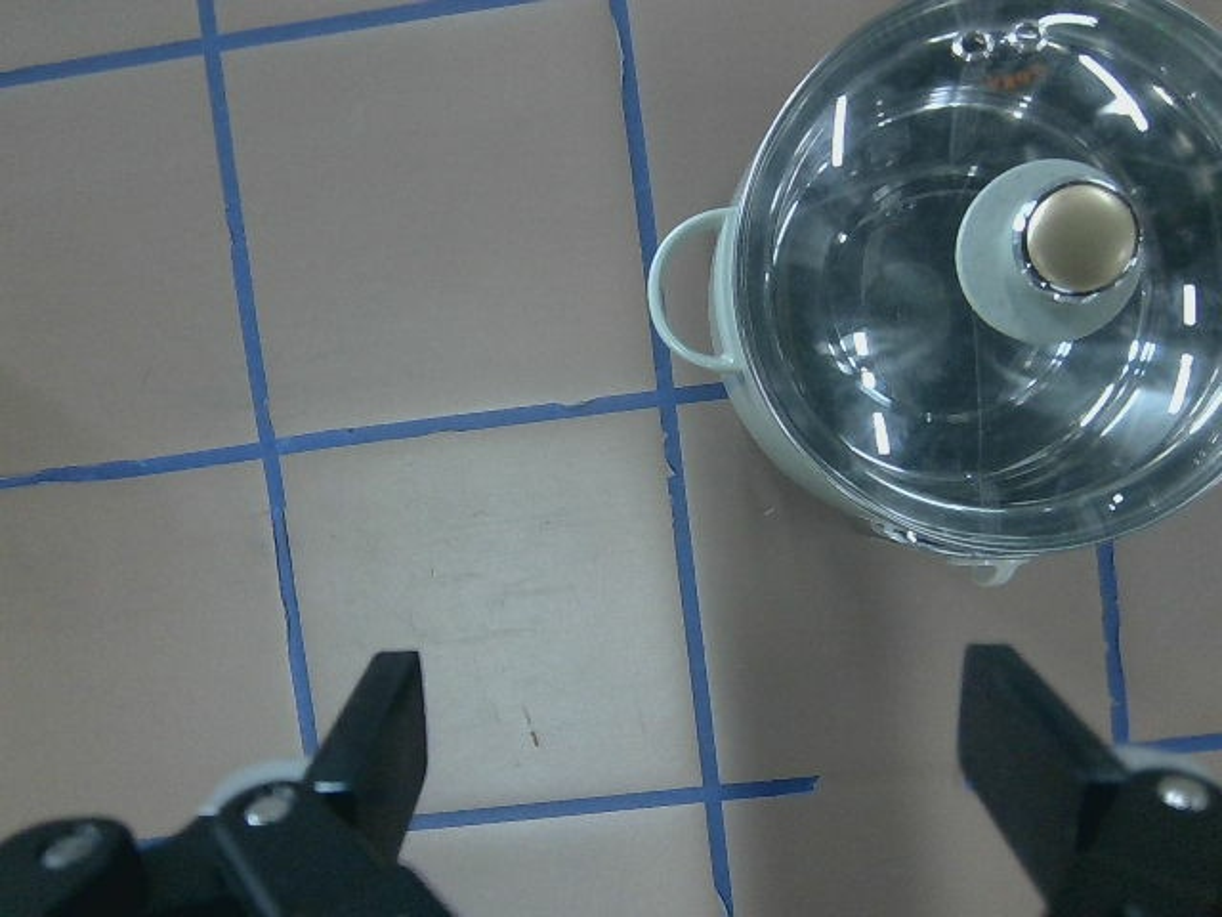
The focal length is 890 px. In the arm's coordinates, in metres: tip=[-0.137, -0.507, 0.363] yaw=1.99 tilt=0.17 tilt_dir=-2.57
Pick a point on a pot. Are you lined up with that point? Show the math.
Pot: pixel (917, 363)
Where the gripper would land: (678, 499)
Offset right in the picture ~ 0.125 m
Offset up in the picture ~ 0.075 m
Picture right, in the arm's axes = (cos(yaw), sin(yaw)) = (cos(1.99), sin(1.99)) = (-0.407, 0.913)
Picture up, in the arm's axes = (-sin(yaw), cos(yaw)) = (-0.913, -0.407)
Move = offset right * picture right + offset up * picture up = 0.125 * (-0.407, 0.913) + 0.075 * (-0.913, -0.407) = (-0.119, 0.084) m
New position = tip + move = (-0.137, -0.507) + (-0.119, 0.084) = (-0.256, -0.423) m
Distance to move = sqrt((-0.119)**2 + 0.084**2) = 0.146 m
Lined up (within 0.02 m)? 0.146 >= 0.02, so no
